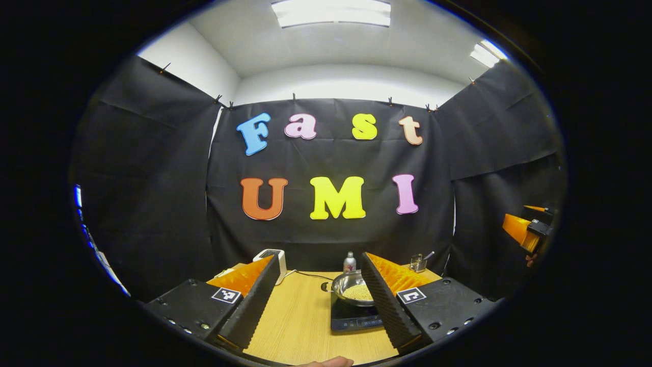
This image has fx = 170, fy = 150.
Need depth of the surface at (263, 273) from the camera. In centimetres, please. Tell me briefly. 10.3 cm.
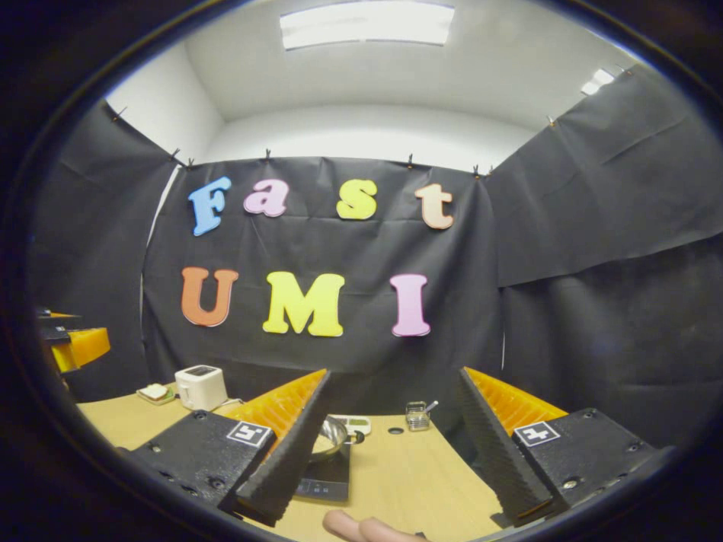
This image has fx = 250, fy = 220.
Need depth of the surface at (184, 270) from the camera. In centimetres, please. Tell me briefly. 108.0 cm.
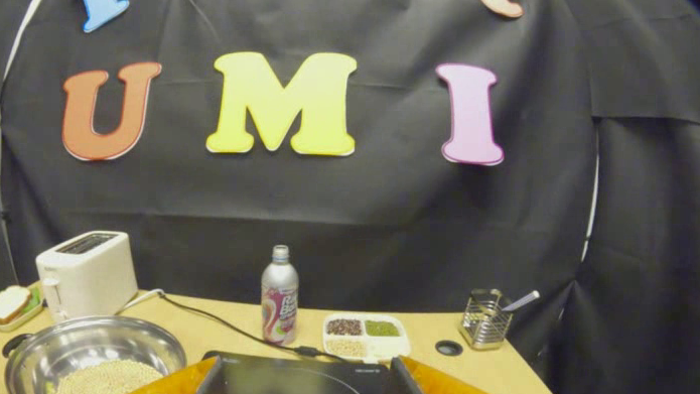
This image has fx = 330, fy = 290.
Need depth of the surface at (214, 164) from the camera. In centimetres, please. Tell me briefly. 76.1 cm.
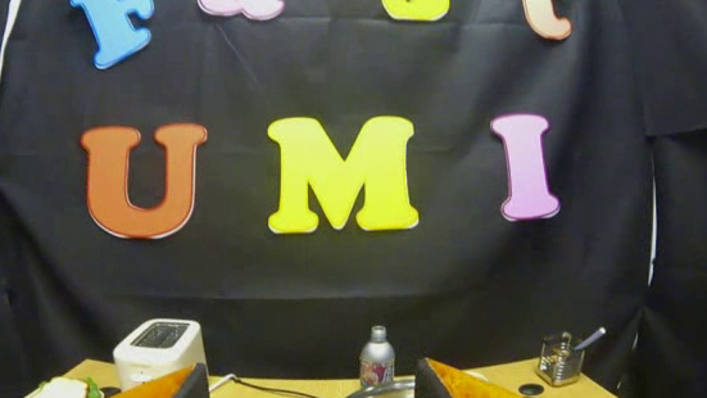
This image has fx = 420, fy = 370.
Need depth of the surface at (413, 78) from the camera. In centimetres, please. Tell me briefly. 102.1 cm.
